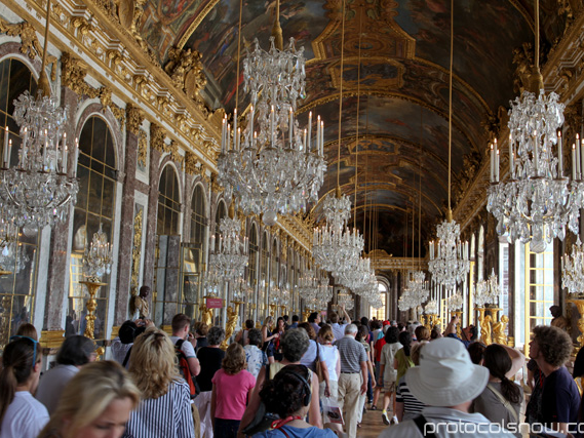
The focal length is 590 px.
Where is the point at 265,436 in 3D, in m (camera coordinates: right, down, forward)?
(-0.14, 1.18, 3.17)

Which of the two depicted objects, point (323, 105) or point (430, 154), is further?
point (430, 154)

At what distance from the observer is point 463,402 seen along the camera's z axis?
2404mm

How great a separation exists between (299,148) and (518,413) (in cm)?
351

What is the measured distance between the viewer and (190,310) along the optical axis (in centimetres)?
1611

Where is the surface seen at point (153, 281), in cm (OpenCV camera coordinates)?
(-338, 153, 1424)

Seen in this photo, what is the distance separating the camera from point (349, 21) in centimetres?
1857

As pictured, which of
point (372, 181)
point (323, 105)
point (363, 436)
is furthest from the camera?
point (372, 181)

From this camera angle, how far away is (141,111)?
13539 mm

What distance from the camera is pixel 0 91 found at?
852cm

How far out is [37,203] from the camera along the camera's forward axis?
694 cm

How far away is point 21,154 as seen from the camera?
22.4 ft

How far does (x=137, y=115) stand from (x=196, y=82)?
11.0 feet

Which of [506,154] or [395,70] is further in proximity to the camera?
[395,70]

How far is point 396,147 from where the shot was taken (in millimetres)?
31076

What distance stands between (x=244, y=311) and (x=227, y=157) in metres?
15.6

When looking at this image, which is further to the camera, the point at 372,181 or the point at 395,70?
the point at 372,181

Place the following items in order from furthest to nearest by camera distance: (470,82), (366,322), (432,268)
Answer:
(470,82), (366,322), (432,268)

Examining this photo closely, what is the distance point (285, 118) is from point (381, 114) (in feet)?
68.9

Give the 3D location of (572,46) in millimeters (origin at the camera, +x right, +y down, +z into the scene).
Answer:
(5346, -3291, 11296)

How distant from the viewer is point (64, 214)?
7603 mm

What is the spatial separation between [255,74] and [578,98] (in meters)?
7.69

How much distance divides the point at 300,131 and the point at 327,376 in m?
2.80
